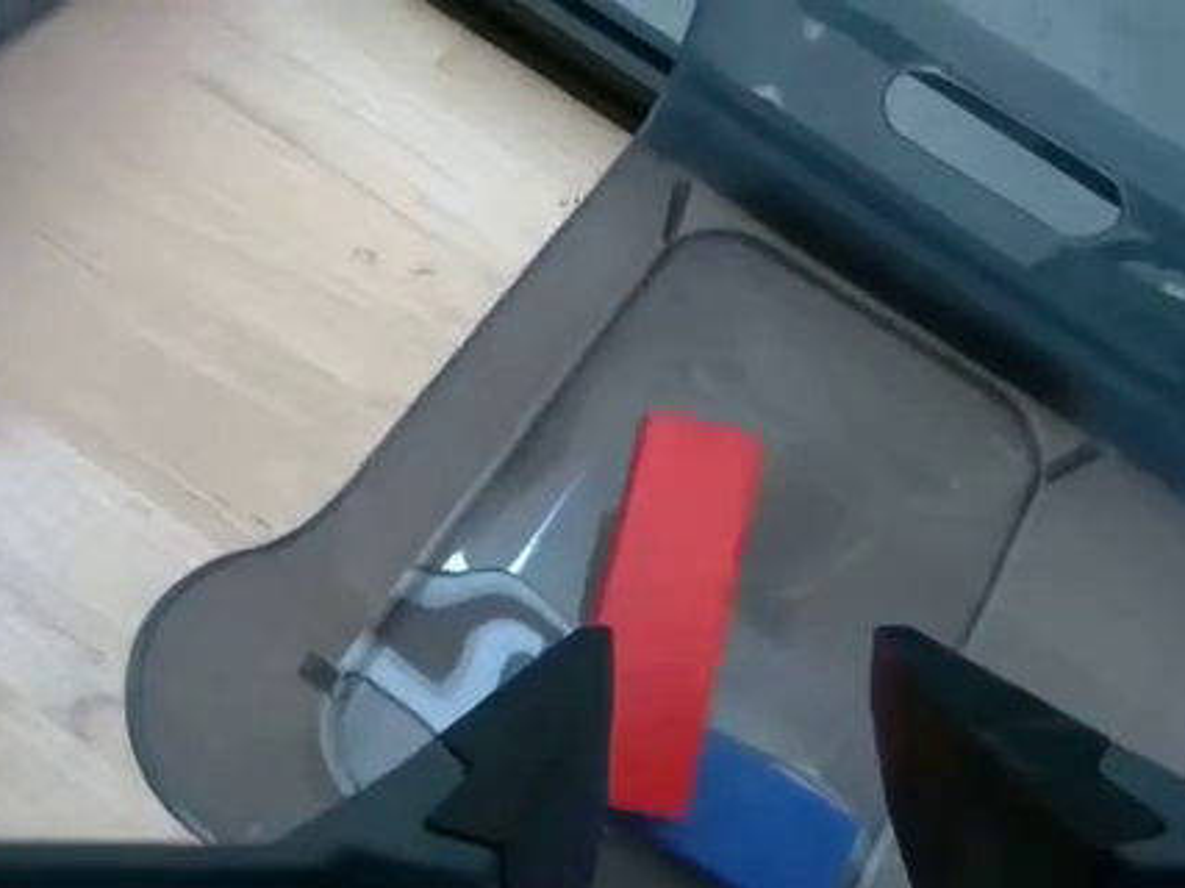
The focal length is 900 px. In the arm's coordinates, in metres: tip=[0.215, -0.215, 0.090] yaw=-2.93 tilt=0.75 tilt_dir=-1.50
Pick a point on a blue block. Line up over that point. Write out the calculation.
Blue block: at (764, 817)
Spot straight below the gripper: (644, 752)
Error right in the image ~ 0.024 m
Error up in the image ~ -0.014 m
Image right, in the arm's axes = (cos(yaw), sin(yaw)) = (cos(-2.93), sin(-2.93)) = (-0.978, -0.210)
Image up, in the arm's axes = (-sin(yaw), cos(yaw)) = (0.210, -0.978)
Move = error right * image right + error up * image up = 0.024 * (-0.978, -0.210) + (-0.014) * (0.210, -0.978) = (-0.026, 0.009) m
Goal = tip + move = (0.215, -0.215) + (-0.026, 0.009) = (0.189, -0.206) m
Distance to move = sqrt((-0.026)**2 + 0.009**2) = 0.028 m
Lined up before the move (within 0.02 m)? 0.028 >= 0.02, so no
